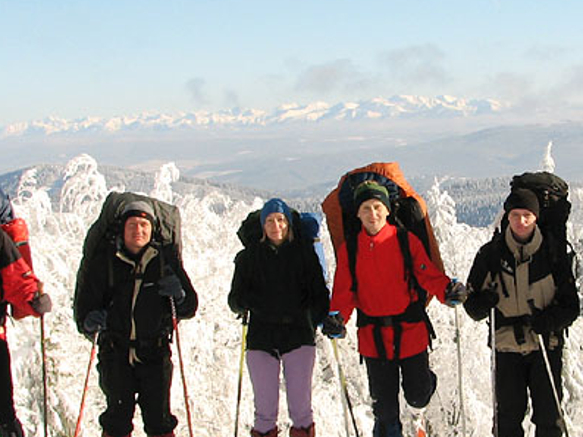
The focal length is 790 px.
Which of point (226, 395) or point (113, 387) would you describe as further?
point (226, 395)

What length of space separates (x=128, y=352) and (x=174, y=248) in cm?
85

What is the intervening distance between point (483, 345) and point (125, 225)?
54.3ft

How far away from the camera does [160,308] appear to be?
5960 millimetres

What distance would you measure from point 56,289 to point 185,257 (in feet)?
11.7

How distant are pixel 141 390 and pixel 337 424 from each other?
44.8 ft

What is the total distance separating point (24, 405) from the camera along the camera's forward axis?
16.5 meters

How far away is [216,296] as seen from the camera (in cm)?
1921

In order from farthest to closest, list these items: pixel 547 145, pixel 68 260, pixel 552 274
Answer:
1. pixel 547 145
2. pixel 68 260
3. pixel 552 274

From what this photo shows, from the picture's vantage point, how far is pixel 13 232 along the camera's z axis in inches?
253

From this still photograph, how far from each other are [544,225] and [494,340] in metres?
0.95

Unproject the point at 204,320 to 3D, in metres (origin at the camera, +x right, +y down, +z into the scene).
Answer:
(-1.99, 2.38, 18.54)

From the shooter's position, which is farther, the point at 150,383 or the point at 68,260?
the point at 68,260

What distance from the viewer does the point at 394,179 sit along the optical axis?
20.6 ft

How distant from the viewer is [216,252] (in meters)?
20.1

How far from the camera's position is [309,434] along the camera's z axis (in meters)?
6.03

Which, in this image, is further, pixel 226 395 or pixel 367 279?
pixel 226 395

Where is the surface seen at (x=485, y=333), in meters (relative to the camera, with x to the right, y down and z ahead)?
(5.15, 3.07, 20.48)

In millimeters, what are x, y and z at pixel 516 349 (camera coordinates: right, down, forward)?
(1638, 959, 5586)

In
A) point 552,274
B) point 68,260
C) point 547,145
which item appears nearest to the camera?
point 552,274

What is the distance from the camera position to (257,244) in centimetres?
607

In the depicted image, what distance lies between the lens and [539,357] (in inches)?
221

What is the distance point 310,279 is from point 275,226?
481 mm
